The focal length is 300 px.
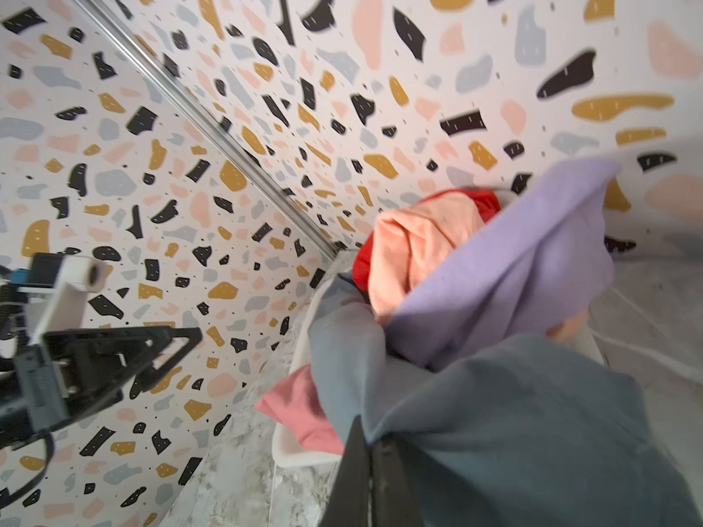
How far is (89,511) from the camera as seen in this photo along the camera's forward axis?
60.7 centimetres

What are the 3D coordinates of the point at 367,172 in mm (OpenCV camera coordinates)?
(28, -146, 507)

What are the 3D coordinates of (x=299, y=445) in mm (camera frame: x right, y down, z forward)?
(-53, 176, 312)

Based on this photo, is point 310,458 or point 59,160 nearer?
point 310,458

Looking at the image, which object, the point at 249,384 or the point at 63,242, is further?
the point at 249,384

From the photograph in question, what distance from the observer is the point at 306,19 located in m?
0.351

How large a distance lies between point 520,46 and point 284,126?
1.309ft

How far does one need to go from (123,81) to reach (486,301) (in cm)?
75.5

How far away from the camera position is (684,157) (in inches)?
9.21

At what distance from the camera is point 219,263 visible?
71.5cm

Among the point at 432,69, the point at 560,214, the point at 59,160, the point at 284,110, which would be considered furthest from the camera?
the point at 59,160

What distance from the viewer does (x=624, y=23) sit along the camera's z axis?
0.199 m

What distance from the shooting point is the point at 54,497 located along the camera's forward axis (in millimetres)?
581

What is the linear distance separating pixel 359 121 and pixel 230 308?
51.6 centimetres

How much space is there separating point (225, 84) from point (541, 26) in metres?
0.505

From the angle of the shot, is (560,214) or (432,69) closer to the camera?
(560,214)

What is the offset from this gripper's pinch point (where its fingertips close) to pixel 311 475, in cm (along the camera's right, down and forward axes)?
(-6.1, 23.2, 33.4)

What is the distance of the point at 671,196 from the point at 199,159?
77.7 centimetres

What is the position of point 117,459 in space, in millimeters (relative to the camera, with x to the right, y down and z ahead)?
(-464, 365, 626)

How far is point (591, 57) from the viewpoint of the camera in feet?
0.734

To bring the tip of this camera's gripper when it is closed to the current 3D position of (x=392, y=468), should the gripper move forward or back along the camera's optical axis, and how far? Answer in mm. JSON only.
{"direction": "back", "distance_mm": 24}

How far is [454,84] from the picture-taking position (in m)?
0.306

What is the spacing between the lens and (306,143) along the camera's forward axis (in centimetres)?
54.0

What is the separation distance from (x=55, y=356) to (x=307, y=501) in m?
0.331

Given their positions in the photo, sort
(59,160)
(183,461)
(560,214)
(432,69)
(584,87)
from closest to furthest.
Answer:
(560,214) < (584,87) < (432,69) < (59,160) < (183,461)

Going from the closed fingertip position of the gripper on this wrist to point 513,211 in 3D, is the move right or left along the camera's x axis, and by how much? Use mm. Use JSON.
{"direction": "right", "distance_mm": 105}

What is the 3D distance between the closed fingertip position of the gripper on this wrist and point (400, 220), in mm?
172
